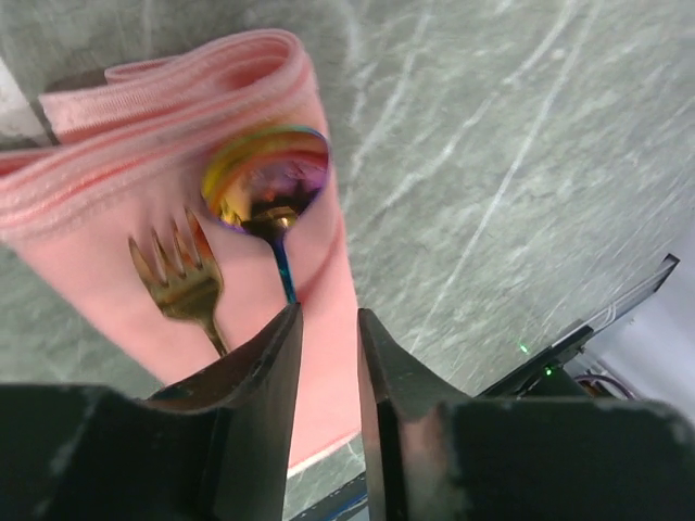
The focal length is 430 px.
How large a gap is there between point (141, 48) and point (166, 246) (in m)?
0.054

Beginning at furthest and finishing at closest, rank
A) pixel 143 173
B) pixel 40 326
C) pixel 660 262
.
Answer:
pixel 660 262
pixel 40 326
pixel 143 173

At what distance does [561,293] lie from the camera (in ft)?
1.378

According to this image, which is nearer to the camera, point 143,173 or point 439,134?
point 143,173

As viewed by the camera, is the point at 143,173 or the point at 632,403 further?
the point at 143,173

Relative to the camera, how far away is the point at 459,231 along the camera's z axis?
238 mm

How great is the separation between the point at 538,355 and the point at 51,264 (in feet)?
1.759

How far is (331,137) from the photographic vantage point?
15.0 centimetres

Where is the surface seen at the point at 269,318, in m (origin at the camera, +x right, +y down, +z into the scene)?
(-0.023, 0.016, 0.126)

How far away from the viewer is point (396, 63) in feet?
0.479

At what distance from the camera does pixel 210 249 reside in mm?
140

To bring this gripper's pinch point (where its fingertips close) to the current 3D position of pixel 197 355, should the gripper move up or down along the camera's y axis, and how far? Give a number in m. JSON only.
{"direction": "down", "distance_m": 0.019}

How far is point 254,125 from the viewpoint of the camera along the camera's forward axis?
0.109m

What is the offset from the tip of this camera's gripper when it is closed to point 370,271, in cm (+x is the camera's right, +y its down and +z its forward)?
(1.8, -1.3, 6.6)

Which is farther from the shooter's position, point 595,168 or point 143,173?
point 595,168

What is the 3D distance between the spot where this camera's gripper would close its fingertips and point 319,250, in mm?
28

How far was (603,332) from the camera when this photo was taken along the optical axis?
647 mm

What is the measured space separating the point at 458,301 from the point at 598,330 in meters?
0.434

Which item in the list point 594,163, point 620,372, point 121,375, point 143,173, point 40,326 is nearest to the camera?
point 143,173

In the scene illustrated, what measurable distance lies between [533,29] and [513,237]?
0.138 metres

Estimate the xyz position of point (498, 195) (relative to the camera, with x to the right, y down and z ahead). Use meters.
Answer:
(0.086, -0.038, 0.237)

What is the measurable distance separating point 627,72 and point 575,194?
0.084 m

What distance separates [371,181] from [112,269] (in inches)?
3.99

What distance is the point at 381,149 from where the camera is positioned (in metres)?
0.167

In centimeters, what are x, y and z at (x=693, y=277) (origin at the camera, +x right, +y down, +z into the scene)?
(51.3, 2.1, 62.1)

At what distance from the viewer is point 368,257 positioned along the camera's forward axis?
0.207 meters

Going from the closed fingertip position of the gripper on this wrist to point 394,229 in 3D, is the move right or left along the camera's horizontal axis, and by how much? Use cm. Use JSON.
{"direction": "right", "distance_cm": 2.9}
